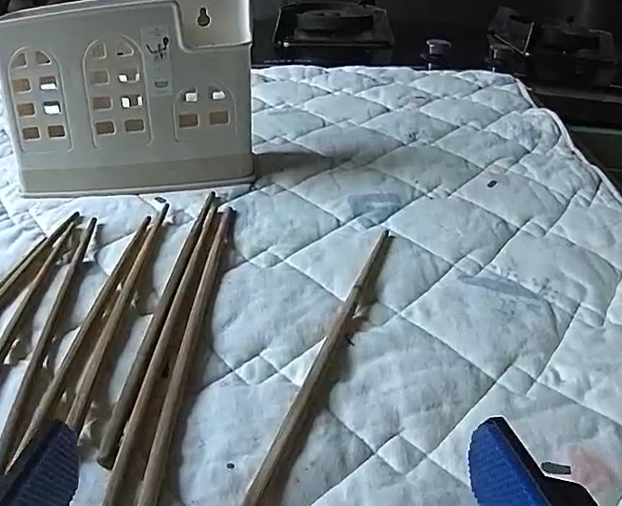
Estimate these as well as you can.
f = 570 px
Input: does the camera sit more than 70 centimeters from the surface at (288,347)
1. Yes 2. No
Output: 2
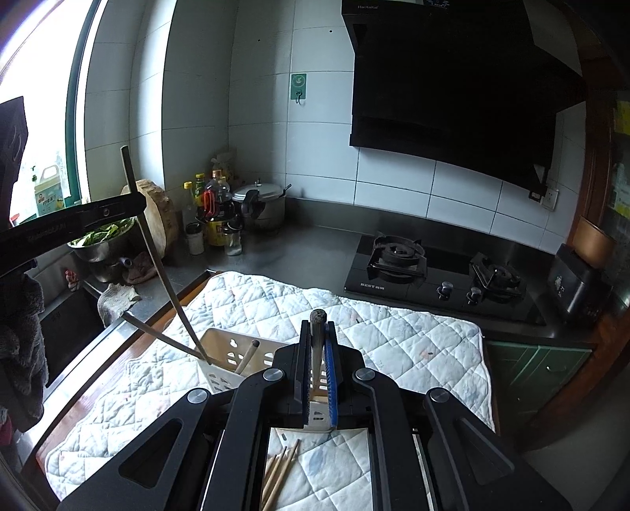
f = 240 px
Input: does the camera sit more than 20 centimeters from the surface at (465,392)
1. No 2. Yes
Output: 2
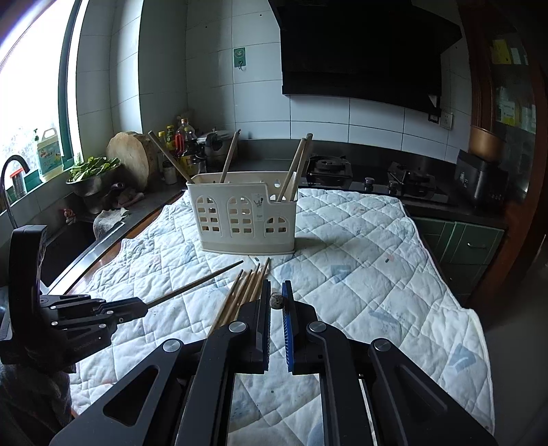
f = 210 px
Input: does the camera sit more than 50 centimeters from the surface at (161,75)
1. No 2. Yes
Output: 2
